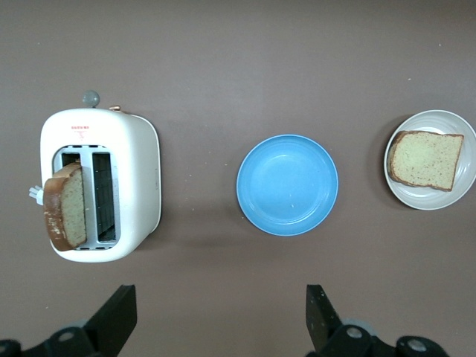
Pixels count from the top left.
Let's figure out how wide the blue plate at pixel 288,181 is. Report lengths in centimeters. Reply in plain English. The blue plate at pixel 288,181 is roughly 19.8 centimeters across.
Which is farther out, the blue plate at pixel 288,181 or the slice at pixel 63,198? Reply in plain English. From the camera's viewpoint, the farther of the blue plate at pixel 288,181 and the slice at pixel 63,198 is the blue plate.
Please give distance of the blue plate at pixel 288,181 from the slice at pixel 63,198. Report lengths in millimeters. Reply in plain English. The real-world distance between the blue plate at pixel 288,181 and the slice at pixel 63,198 is approximately 384 millimeters.
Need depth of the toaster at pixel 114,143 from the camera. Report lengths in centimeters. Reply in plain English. Seen from the camera, the toaster at pixel 114,143 lies at a depth of 39.7 centimeters.
